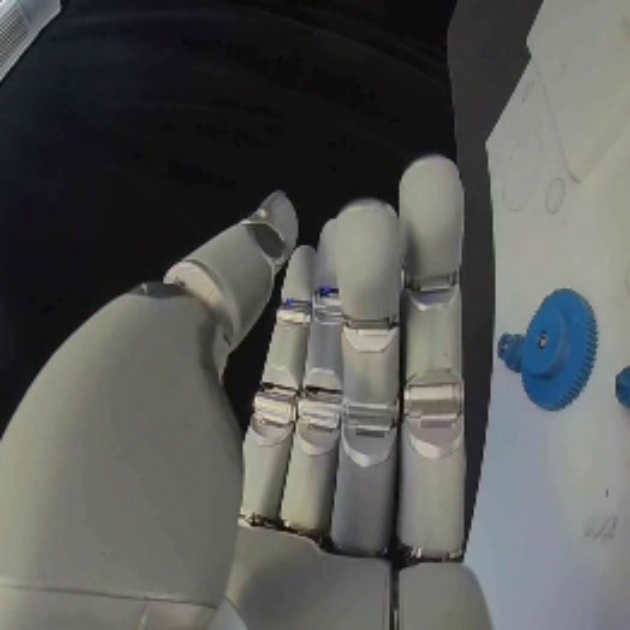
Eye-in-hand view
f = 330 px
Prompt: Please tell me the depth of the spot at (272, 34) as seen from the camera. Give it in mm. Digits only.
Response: 764

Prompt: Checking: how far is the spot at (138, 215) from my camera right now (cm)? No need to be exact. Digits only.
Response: 58

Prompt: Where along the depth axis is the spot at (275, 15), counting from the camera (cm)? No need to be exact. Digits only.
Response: 79

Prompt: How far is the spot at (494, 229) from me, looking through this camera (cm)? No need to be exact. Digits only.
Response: 30

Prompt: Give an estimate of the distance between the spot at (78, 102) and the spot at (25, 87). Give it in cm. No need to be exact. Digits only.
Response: 37

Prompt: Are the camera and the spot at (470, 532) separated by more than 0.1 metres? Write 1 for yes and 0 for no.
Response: 1

